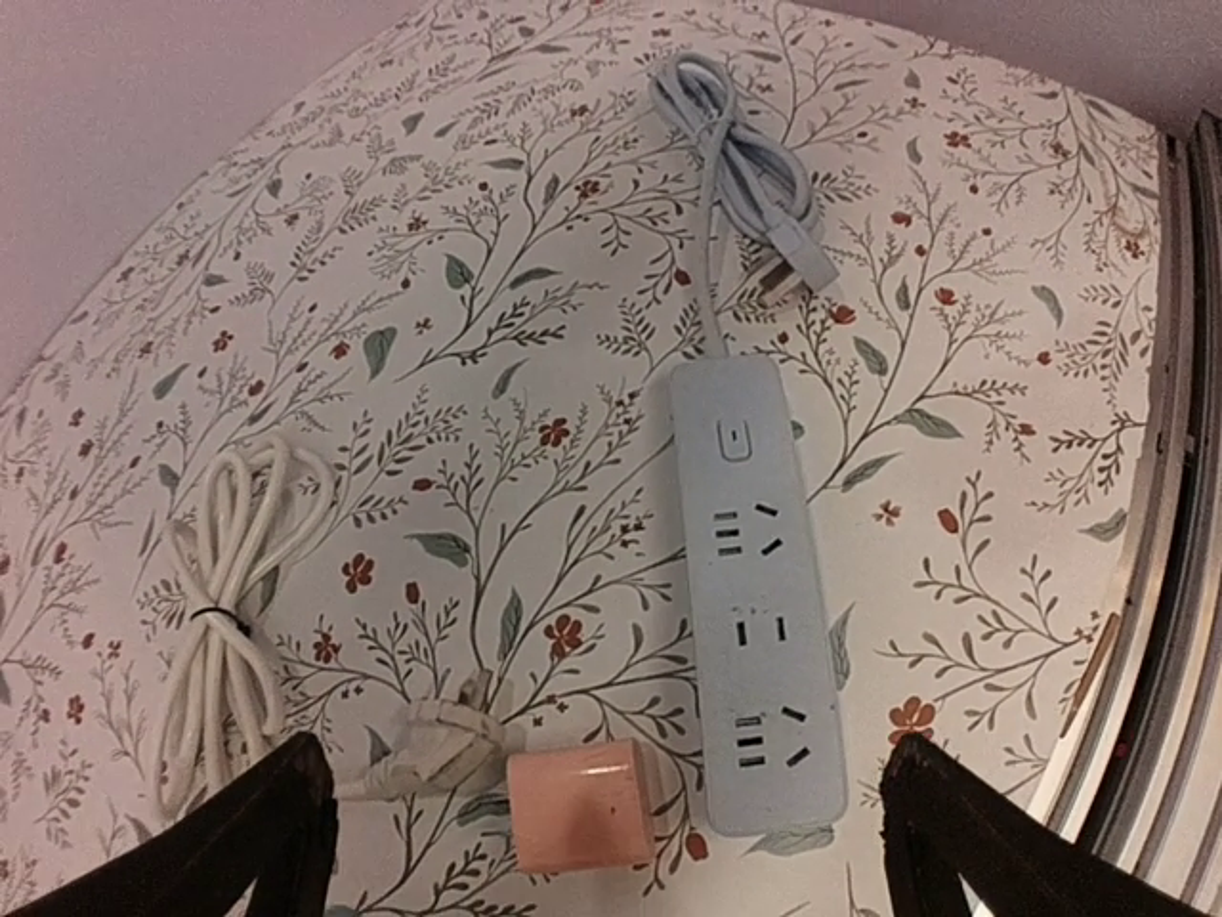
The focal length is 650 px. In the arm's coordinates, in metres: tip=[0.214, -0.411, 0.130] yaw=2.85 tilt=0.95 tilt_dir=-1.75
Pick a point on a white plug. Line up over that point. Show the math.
White plug: at (770, 705)
Where the gripper would land: (664, 783)
Gap right in the image ≈ 0.035 m
Gap up in the image ≈ 0.023 m
Image right, in the arm's axes = (cos(yaw), sin(yaw)) = (cos(2.85), sin(2.85)) = (-0.958, 0.287)
Image up, in the arm's axes = (-sin(yaw), cos(yaw)) = (-0.287, -0.958)
Move = gap right × image right + gap up × image up = 0.035 × (-0.958, 0.287) + 0.023 × (-0.287, -0.958) = (-0.040, -0.012) m
New position = tip + move = (0.214, -0.411) + (-0.040, -0.012) = (0.174, -0.423) m
Distance to move = √((-0.040)² + (-0.012)²) = 0.042 m
Lined up already (within 0.02 m)? 0.042 ≥ 0.02, so no
